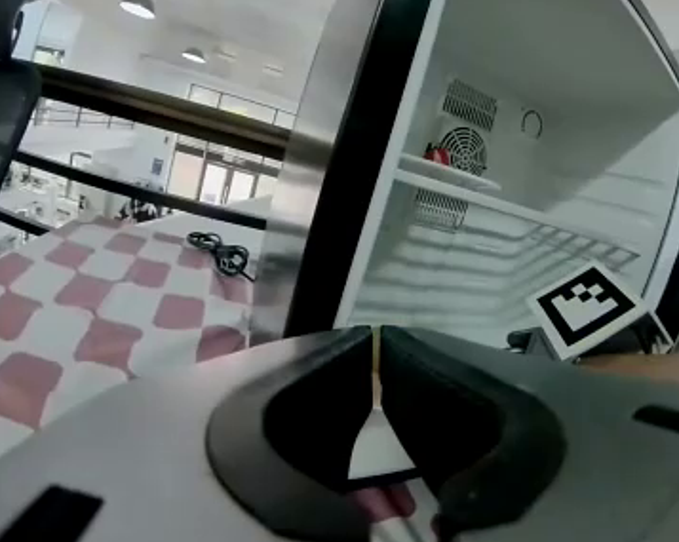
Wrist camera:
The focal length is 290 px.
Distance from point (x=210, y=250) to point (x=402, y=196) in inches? It comes to 15.7 inches.
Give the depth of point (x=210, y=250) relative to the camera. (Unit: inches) Point (x=210, y=250) sits about 21.8 inches away.
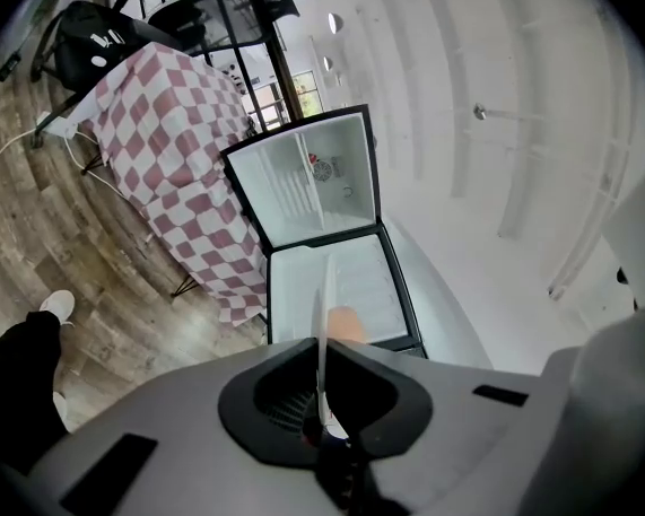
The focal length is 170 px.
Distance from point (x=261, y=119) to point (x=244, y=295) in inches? It comes to 38.2 inches.
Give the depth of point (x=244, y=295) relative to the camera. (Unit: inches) Point (x=244, y=295) sits about 27.5 inches away.
